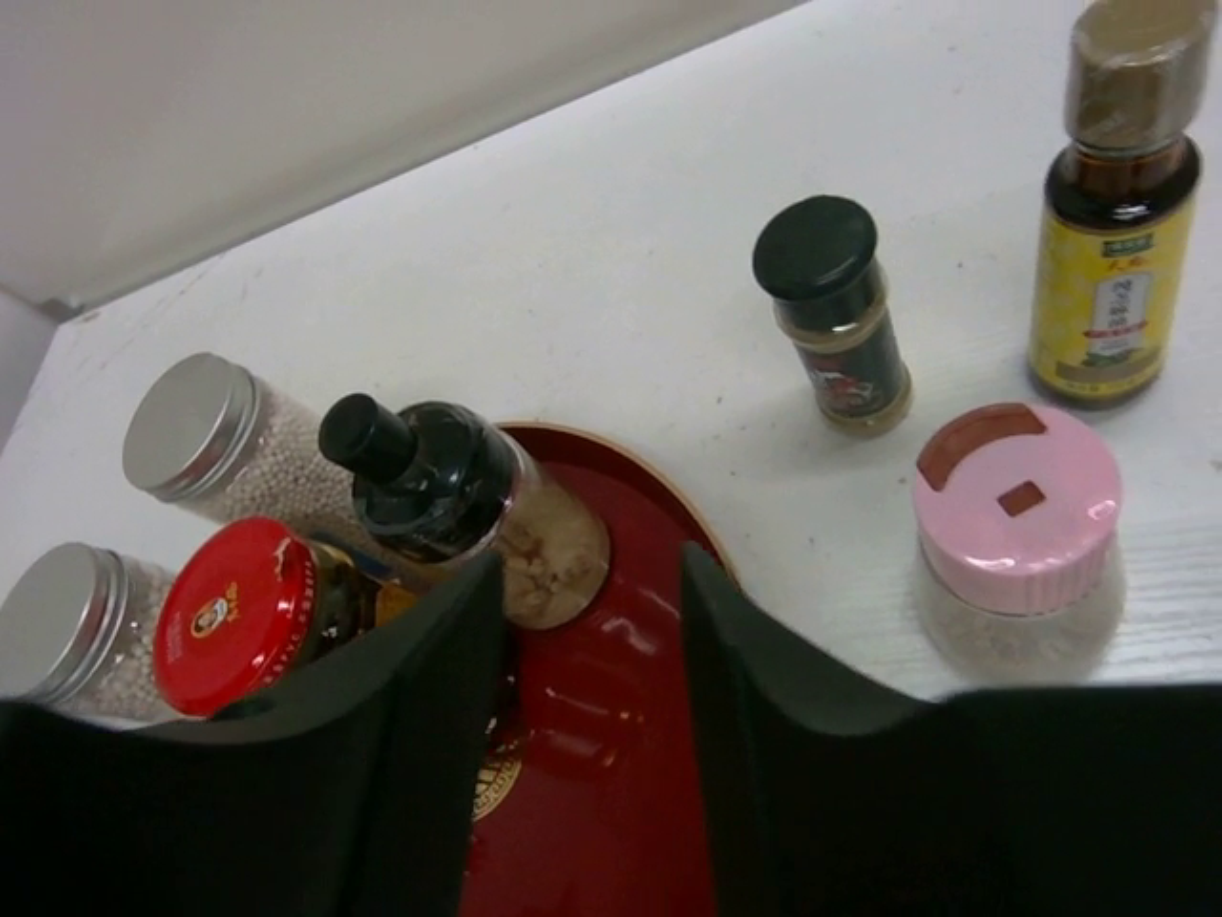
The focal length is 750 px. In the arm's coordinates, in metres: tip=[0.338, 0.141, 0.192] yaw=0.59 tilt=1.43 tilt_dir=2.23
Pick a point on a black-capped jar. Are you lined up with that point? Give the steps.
Black-capped jar: pixel (816, 266)
Going straight down, the gripper lands at: (809, 725)
Error right in the picture: about 0.047 m
Error up in the picture: about 0.117 m
Picture right, in the arm's axes = (cos(yaw), sin(yaw)) = (cos(0.59), sin(0.59)) = (0.831, 0.556)
Picture up, in the arm's axes = (-sin(yaw), cos(yaw)) = (-0.556, 0.831)
Move = error right * picture right + error up * picture up = 0.047 * (0.831, 0.556) + 0.117 * (-0.556, 0.831) = (-0.026, 0.123) m
Target = tip + move = (0.338, 0.141) + (-0.026, 0.123) = (0.312, 0.264) m
Distance to move = sqrt((-0.026)^2 + 0.123^2) = 0.126 m
Lined up (within 0.02 m)? 0.126 >= 0.02, so no
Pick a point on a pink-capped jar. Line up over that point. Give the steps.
Pink-capped jar: pixel (1016, 482)
Going straight down, the gripper lands at: (809, 725)
Error right in the picture: about 0.082 m
Error up in the picture: about 0.029 m
Picture right, in the arm's axes = (cos(yaw), sin(yaw)) = (cos(0.59), sin(0.59)) = (0.831, 0.556)
Picture up, in the arm's axes = (-sin(yaw), cos(yaw)) = (-0.556, 0.831)
Move = error right * picture right + error up * picture up = 0.082 * (0.831, 0.556) + 0.029 * (-0.556, 0.831) = (0.052, 0.070) m
Target = tip + move = (0.338, 0.141) + (0.052, 0.070) = (0.390, 0.211) m
Distance to move = sqrt(0.052^2 + 0.070^2) = 0.087 m
Lined up to begin with (within 0.02 m)? 0.087 >= 0.02, so no
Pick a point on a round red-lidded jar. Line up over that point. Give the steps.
Round red-lidded jar: pixel (264, 600)
Going straight down, the gripper lands at: (809, 725)
Error right in the picture: about -0.132 m
Error up in the picture: about 0.026 m
Picture right, in the arm's axes = (cos(yaw), sin(yaw)) = (cos(0.59), sin(0.59)) = (0.831, 0.556)
Picture up, in the arm's axes = (-sin(yaw), cos(yaw)) = (-0.556, 0.831)
Move = error right * picture right + error up * picture up = -0.132 * (0.831, 0.556) + 0.026 * (-0.556, 0.831) = (-0.124, -0.052) m
Target = tip + move = (0.338, 0.141) + (-0.124, -0.052) = (0.214, 0.089) m
Distance to move = sqrt((-0.124)^2 + (-0.052)^2) = 0.134 m
Lined up to begin with (within 0.02 m)? 0.134 >= 0.02, so no
